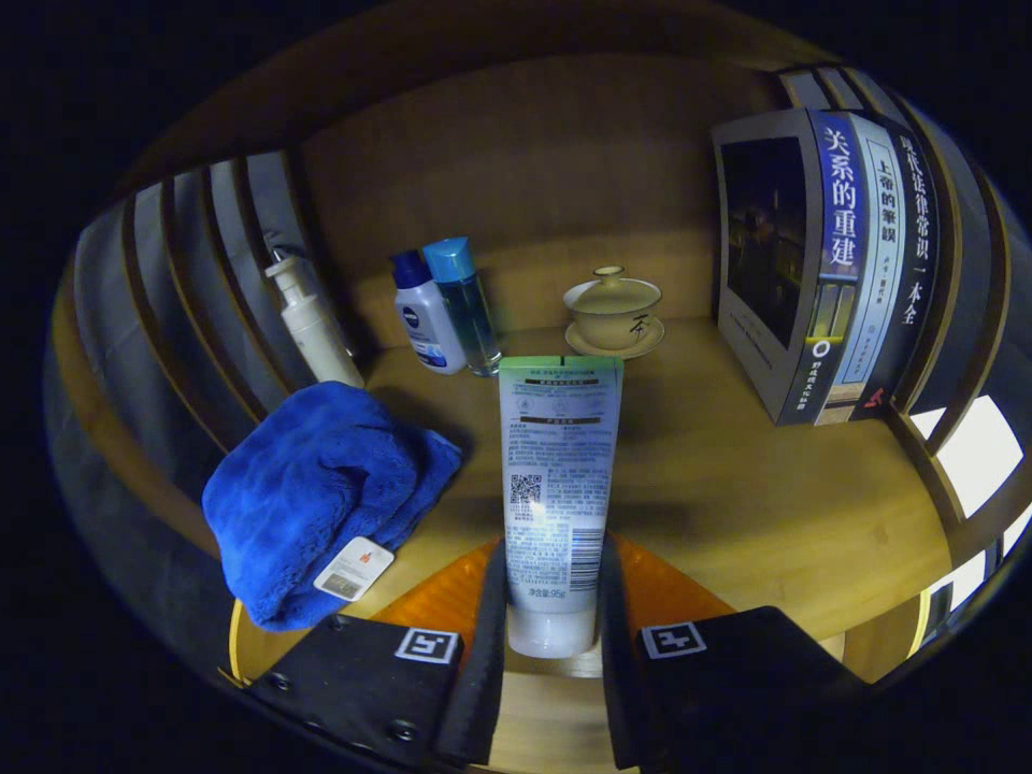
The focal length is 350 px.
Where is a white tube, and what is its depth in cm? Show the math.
Pixel: (557, 485)
Endpoints: (504, 506), (608, 506)
Size in pixels = 608 - 504 = 104 px
Real size: about 3.6 cm
Depth = focal length * real size / size in pixels = 350 * 3.6 / 104 = 12.1 cm
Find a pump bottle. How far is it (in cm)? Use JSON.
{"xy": [310, 321], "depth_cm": 27.8}
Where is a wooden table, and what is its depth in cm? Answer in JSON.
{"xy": [770, 495], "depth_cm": 17.8}
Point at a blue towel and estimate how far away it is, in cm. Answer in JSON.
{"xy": [313, 501], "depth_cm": 13.9}
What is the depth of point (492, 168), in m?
0.264
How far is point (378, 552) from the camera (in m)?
0.166
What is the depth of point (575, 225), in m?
0.305
